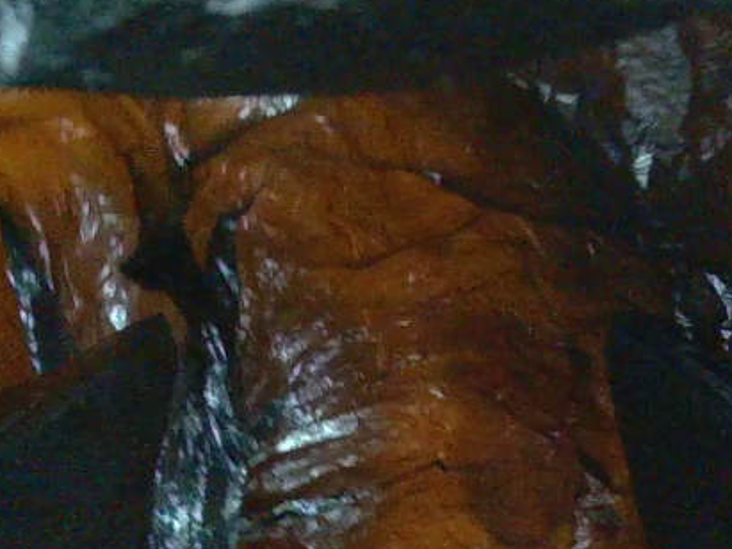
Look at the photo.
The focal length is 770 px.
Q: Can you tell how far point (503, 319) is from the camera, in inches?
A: Depth: 5.9 inches.
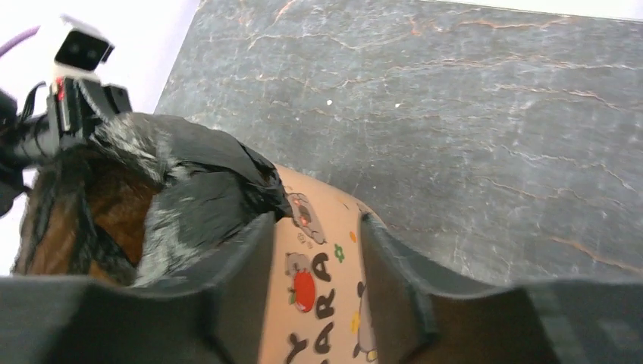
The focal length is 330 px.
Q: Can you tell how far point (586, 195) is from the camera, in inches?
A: Depth: 10.2 inches.
